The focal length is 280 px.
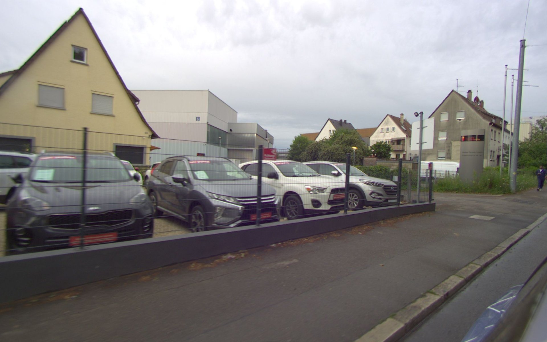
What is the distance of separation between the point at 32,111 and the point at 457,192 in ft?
82.3

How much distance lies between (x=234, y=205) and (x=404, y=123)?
63.4 metres

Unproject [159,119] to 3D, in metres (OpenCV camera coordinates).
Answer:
(-17.02, -7.20, 43.62)

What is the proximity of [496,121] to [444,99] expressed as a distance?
23.6 feet

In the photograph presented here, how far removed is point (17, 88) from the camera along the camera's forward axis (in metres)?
15.5

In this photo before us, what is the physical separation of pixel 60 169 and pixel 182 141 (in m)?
38.9

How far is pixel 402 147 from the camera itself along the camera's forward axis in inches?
2229

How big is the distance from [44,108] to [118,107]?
12.8 feet

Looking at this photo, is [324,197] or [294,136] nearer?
[324,197]

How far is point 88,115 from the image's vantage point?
17.6 meters

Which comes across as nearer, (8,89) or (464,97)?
(8,89)

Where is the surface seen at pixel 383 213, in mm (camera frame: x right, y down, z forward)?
(2871, 1104, 7171)

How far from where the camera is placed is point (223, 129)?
50590 mm

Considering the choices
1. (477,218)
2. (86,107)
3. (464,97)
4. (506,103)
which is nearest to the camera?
(477,218)

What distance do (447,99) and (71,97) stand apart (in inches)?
1831

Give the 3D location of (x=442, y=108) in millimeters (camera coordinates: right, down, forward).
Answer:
(26148, -8653, 42816)

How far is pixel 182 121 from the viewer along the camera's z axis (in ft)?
141

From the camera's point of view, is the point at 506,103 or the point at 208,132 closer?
the point at 506,103

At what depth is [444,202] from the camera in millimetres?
12096

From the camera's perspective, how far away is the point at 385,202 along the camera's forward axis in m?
8.66

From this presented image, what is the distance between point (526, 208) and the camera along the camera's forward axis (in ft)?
35.2

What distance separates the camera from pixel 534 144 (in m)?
40.4

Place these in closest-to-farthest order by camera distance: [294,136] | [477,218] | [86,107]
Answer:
1. [477,218]
2. [86,107]
3. [294,136]
